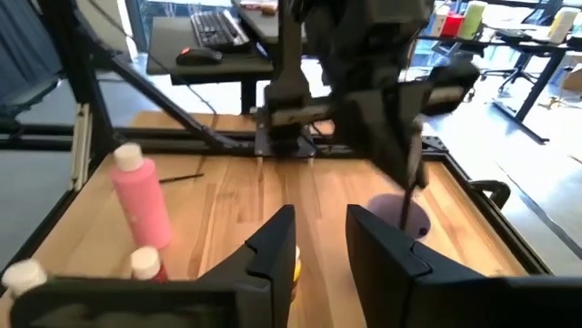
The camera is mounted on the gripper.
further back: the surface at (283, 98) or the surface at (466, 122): The surface at (466, 122)
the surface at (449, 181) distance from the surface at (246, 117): 48 cm
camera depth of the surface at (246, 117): 73 cm
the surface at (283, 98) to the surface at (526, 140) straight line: 311 cm
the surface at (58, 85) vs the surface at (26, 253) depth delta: 214 cm
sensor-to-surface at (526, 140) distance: 258 cm
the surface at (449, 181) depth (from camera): 61 cm
